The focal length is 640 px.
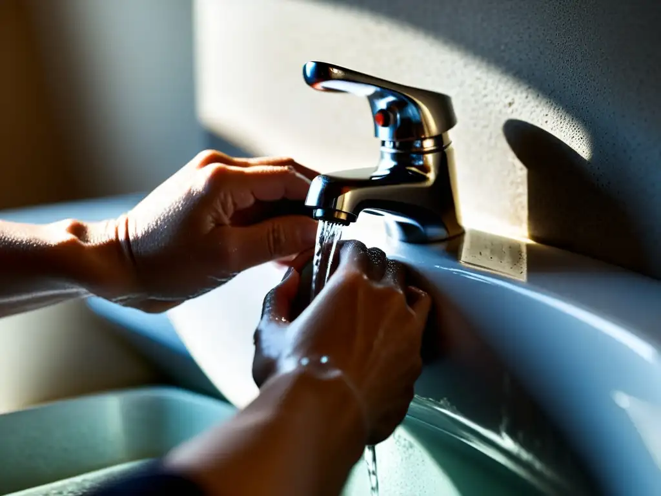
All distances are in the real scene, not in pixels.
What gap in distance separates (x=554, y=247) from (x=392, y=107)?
0.18 metres

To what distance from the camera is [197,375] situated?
79cm

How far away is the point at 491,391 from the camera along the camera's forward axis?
459mm

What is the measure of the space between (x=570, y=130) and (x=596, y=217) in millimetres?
69

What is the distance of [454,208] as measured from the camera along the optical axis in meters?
0.52

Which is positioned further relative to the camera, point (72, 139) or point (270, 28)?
point (72, 139)

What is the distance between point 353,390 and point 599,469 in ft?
0.56

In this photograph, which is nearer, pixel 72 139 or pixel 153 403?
pixel 153 403

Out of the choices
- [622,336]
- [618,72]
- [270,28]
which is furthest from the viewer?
[270,28]

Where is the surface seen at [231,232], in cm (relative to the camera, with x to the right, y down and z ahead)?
(-9, -1, 55)

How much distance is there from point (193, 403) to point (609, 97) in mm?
573

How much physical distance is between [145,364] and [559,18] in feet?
2.19

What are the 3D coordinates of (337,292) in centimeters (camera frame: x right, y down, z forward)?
(0, 3, 40)

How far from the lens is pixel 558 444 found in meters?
0.43

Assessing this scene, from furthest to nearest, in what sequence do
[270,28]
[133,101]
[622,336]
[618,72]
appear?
1. [133,101]
2. [270,28]
3. [618,72]
4. [622,336]

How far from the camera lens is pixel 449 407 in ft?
1.60

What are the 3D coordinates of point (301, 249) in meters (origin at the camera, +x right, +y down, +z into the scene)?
(-0.03, 0.00, 0.56)

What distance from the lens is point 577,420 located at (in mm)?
409

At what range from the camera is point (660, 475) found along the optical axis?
349 millimetres

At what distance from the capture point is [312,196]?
0.45 m

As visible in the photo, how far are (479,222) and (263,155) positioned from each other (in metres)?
0.33

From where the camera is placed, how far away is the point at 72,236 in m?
0.58

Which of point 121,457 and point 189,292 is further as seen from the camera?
point 121,457
